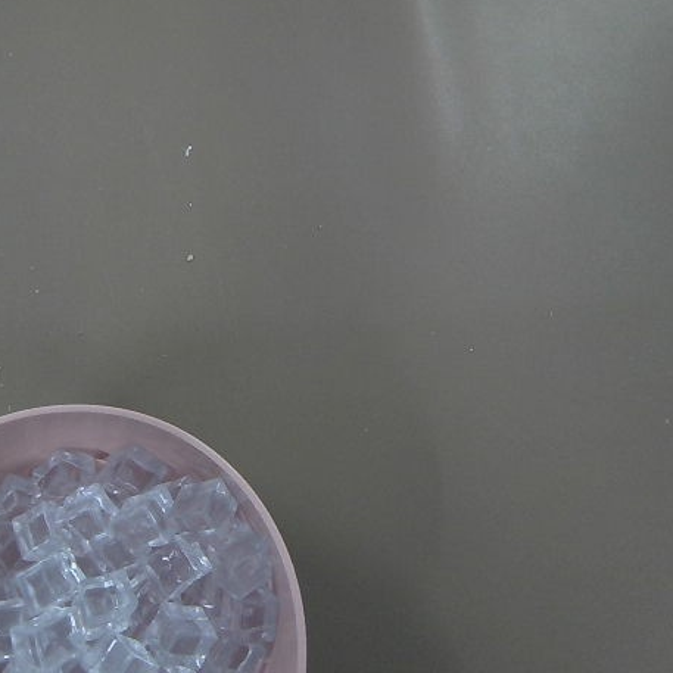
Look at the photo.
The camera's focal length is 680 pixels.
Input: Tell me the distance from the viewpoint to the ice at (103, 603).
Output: Somewhere near 0.309 meters.
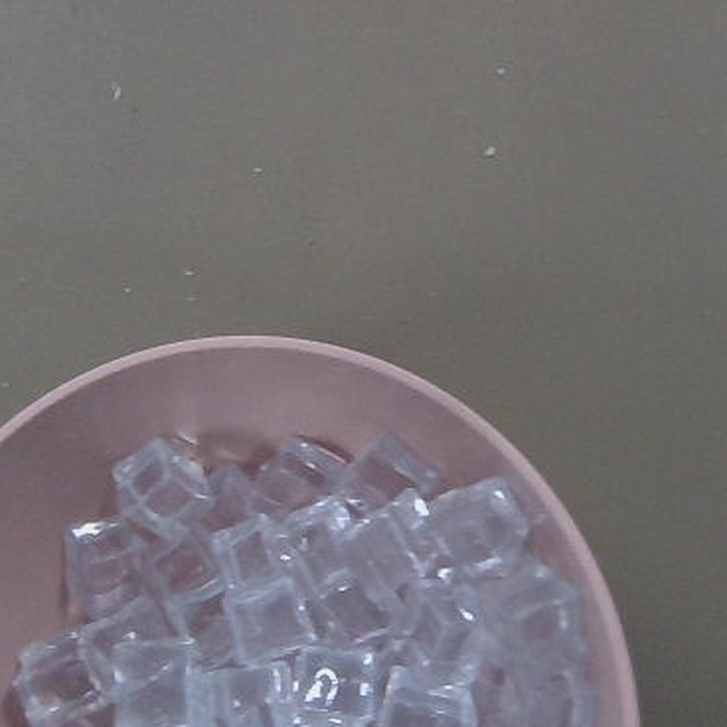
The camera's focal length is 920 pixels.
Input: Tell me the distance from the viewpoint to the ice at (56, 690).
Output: Somewhere near 0.275 meters.
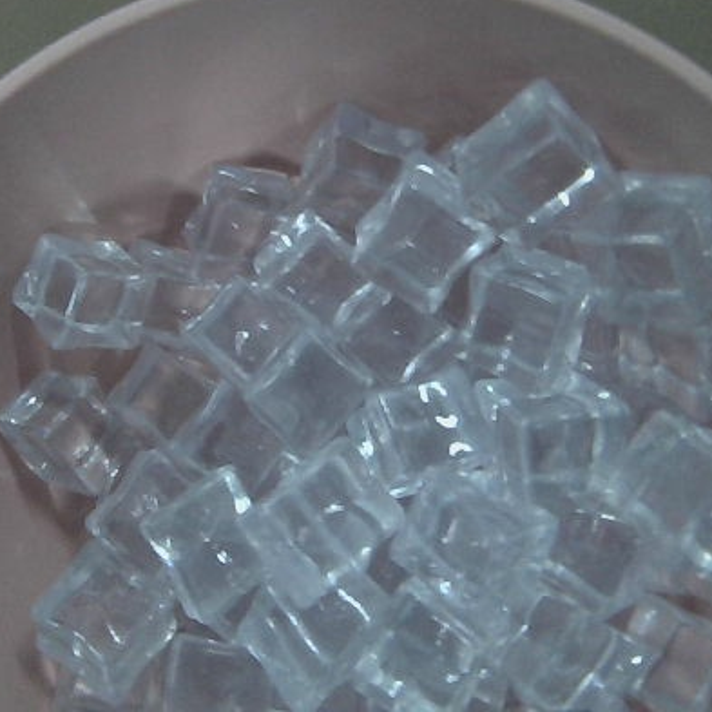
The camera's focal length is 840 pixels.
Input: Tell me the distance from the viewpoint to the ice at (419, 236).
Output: Somewhere near 0.181 meters.
